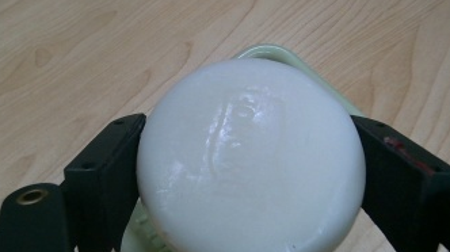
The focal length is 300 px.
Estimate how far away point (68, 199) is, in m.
0.07
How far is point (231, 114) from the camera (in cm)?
7.8
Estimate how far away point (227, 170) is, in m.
0.07
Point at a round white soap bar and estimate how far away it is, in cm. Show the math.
Pixel: (252, 165)
Opposite edges: (137, 169), (363, 169)
Size in pixels = 363 - 137 = 226 px
Real size ≈ 6.0 cm
Distance = focal length * real size / size in pixels = 300 * 6.0 / 226 = 8.0 cm
